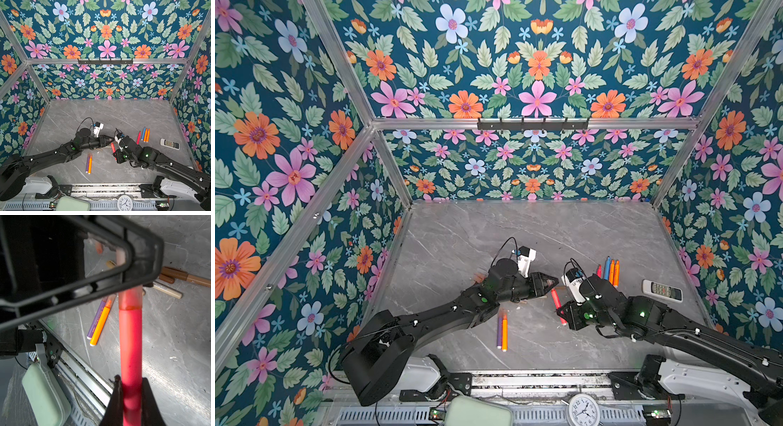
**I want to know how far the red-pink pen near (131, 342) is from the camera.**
Approx. 7.2 centimeters.

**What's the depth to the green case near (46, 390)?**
Approx. 33.8 centimeters.

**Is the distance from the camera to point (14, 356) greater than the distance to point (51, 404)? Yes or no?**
Yes.

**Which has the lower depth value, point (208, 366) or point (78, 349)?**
Point (208, 366).

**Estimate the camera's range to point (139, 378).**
Approx. 7.6 centimeters.

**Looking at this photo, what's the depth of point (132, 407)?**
Approx. 7.8 centimeters.

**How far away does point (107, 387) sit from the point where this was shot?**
Approx. 28.2 centimeters.

